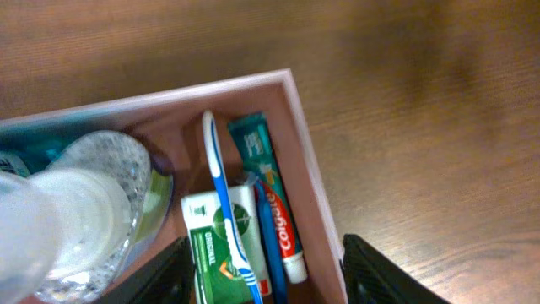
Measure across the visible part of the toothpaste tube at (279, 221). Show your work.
Physical span ≈ 14.7 cm
Opposite edges: (245, 118), (299, 282)
Span in the image = √((299 - 245)² + (282 - 118)²) = 173 px
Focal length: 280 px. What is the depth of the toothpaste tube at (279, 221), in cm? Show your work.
Distance from the camera = focal length · physical span / span in the image = 280 · 14.7 / 173 = 23.8 cm
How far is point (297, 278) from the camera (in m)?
0.23
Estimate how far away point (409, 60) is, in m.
0.30
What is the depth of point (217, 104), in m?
0.20
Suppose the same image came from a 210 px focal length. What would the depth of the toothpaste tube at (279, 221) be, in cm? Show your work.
Distance from the camera = focal length · physical span / span in the image = 210 · 14.7 / 173 = 17.8 cm
